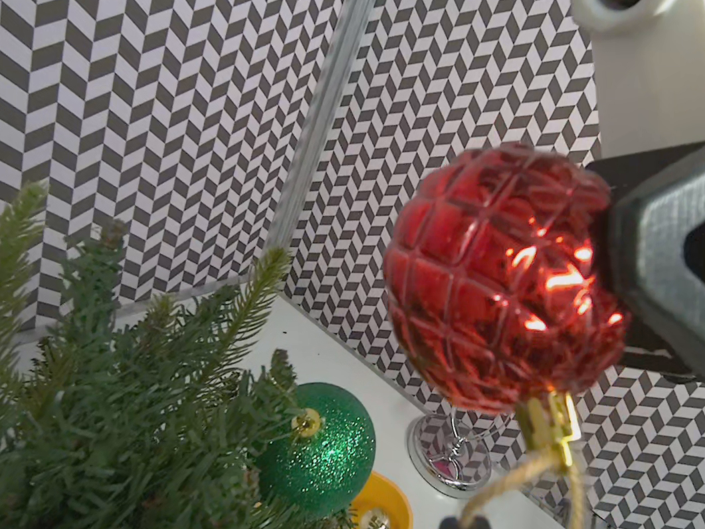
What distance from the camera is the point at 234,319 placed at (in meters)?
0.208

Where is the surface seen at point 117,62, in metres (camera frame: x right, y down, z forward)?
(-0.239, -0.199, 0.530)

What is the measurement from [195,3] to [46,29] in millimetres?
153

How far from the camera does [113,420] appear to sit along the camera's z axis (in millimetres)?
158

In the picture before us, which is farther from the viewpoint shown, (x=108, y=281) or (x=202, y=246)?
(x=202, y=246)

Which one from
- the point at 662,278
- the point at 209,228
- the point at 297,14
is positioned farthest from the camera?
the point at 209,228

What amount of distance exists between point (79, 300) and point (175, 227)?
584 millimetres

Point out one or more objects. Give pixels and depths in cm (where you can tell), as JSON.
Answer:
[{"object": "red ornament", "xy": [499, 284]}, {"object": "green ornament", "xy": [317, 448], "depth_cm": 19.1}]

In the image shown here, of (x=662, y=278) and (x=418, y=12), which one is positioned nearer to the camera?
(x=662, y=278)

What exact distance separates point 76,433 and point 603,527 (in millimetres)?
829

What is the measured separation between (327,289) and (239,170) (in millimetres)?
277

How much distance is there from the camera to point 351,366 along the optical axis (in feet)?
2.627

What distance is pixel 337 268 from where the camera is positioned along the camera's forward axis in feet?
2.921

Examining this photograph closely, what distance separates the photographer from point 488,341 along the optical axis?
0.084 m

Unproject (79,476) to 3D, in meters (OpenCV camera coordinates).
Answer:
(-0.082, 0.062, 0.154)

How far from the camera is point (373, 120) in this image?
0.786m

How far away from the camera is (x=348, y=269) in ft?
2.873

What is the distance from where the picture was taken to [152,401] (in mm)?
171
